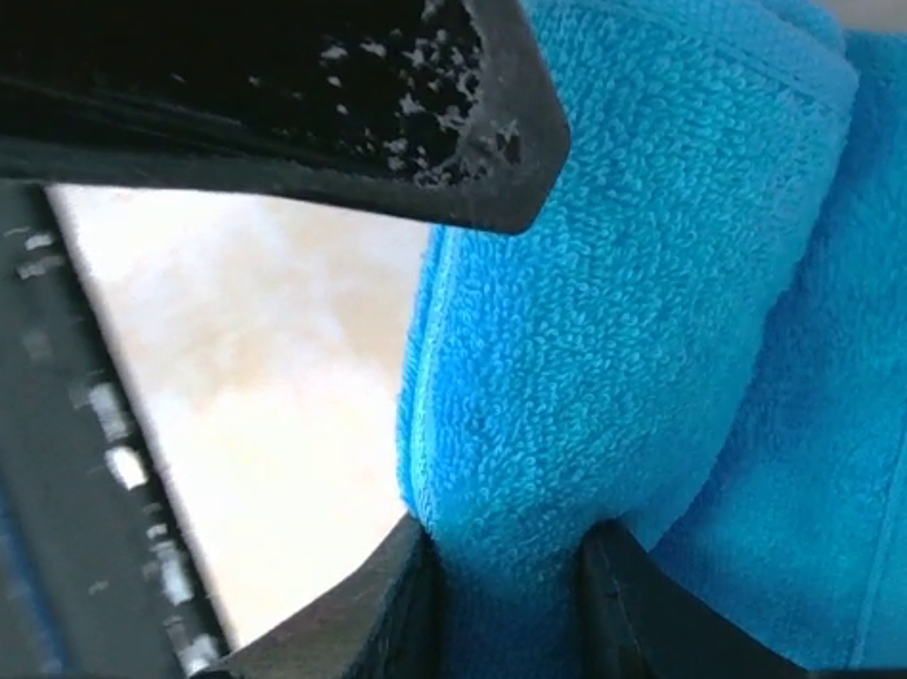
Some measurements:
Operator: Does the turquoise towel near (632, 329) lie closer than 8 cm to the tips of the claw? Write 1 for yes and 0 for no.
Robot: 1
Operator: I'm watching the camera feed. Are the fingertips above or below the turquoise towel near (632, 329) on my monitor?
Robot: below
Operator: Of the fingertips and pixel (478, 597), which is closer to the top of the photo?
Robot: the fingertips
